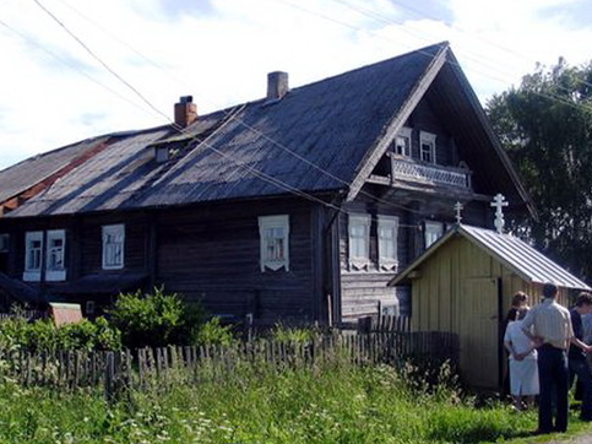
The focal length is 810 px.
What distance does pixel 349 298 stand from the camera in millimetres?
19572

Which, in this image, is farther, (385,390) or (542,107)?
(542,107)

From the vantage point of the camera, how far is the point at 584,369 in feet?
34.3

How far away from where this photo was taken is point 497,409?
10738 mm

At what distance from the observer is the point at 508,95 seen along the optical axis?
110ft

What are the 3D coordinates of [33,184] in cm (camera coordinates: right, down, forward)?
(-929, -132, 2800)

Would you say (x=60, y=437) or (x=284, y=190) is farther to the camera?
(x=284, y=190)

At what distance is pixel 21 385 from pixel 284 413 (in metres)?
3.00

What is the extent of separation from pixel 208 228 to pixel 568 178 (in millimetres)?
16521

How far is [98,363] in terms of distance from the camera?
8.93m

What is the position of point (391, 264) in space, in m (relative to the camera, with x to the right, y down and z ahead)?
(2.50, 1.11, 21.41)

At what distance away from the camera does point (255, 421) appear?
27.0 ft

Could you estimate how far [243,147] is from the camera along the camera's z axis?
22.7m

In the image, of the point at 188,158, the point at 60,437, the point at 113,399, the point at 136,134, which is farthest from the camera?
the point at 136,134

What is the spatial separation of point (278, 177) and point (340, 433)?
12.2 metres

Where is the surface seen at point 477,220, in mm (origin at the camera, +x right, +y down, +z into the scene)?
(5556, -63, 25227)

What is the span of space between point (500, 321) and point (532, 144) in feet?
71.9

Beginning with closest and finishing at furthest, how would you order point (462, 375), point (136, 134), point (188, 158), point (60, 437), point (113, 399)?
1. point (60, 437)
2. point (113, 399)
3. point (462, 375)
4. point (188, 158)
5. point (136, 134)

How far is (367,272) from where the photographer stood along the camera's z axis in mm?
20359

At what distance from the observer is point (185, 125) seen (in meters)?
28.2

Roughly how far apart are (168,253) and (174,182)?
6.62 feet

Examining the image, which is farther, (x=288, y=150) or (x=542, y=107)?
(x=542, y=107)

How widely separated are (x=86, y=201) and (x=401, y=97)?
10601mm
